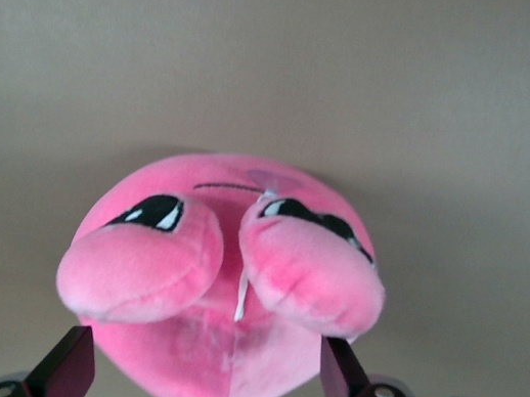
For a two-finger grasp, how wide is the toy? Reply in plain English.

Best guess: 17.2 cm.

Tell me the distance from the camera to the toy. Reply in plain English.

Close to 13.3 cm.

